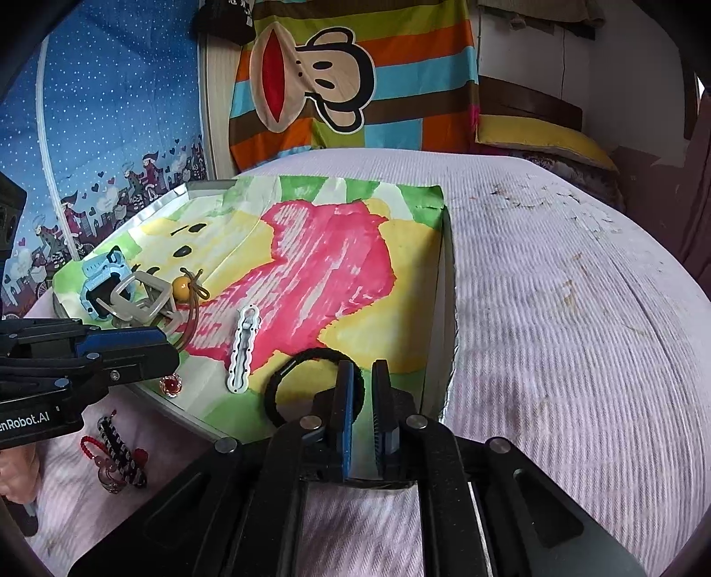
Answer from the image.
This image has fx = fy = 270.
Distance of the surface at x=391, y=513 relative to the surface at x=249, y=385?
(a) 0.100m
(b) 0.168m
a
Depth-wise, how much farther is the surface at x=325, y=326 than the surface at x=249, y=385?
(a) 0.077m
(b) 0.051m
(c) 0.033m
c
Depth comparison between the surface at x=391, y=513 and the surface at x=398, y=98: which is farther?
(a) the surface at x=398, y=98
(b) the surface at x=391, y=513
a
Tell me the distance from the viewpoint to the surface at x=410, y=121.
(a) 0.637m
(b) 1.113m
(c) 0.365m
b
